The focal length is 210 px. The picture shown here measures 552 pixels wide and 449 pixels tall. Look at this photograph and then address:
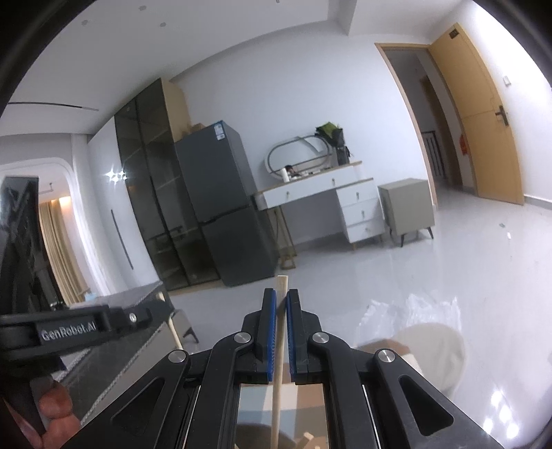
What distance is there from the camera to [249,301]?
1527mm

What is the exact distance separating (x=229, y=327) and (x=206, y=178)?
116.4cm

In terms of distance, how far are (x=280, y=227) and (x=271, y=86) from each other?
5.005 feet

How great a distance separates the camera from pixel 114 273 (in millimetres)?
2042

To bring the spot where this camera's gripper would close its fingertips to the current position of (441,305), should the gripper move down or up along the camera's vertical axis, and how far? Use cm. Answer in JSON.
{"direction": "down", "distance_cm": 26.0}

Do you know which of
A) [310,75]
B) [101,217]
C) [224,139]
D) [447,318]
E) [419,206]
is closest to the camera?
[447,318]

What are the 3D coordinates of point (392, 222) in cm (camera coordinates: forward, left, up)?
(153.5, -88.6, 14.3)

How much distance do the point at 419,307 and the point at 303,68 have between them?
7.690 feet

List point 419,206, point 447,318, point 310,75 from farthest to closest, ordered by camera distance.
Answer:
point 310,75 > point 419,206 > point 447,318

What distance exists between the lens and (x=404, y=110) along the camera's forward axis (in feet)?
5.566

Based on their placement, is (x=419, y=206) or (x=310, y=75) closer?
(x=419, y=206)

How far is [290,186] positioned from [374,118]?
1204 mm

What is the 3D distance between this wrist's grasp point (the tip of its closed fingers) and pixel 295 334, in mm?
46

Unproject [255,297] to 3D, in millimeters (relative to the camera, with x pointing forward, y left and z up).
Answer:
(1549, 192, -431)

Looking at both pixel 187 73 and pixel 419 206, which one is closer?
pixel 419 206

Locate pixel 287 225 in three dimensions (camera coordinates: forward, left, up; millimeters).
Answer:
(2230, -60, 152)

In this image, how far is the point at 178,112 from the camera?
5.840 feet

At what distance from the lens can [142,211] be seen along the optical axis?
188.2cm

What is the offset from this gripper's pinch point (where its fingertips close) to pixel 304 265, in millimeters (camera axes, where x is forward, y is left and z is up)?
(1723, -200, -181)

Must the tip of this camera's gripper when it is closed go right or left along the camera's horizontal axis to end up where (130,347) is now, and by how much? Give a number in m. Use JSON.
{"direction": "left", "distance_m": 0.666}

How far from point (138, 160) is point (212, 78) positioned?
4.054 feet

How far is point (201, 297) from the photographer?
1.822 meters

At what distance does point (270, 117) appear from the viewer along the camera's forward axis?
190.0 cm

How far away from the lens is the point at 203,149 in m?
1.559

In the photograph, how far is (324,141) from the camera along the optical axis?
6.221 feet

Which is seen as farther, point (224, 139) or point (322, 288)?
point (224, 139)

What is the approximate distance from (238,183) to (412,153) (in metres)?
1.793
